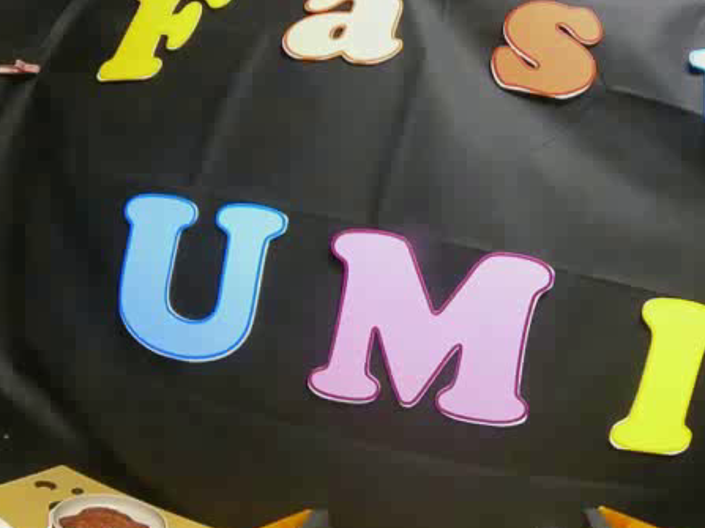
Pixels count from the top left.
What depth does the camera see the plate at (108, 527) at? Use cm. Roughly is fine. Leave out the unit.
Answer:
68
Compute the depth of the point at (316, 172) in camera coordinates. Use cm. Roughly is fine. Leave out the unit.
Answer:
84
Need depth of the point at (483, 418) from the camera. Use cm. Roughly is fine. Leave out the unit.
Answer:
74
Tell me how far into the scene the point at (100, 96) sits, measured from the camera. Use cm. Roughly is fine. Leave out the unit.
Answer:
99
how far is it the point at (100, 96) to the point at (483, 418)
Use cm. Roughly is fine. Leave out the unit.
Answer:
107
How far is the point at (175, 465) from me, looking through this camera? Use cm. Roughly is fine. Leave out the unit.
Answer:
86
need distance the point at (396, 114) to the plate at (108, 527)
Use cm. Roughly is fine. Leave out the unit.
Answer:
91
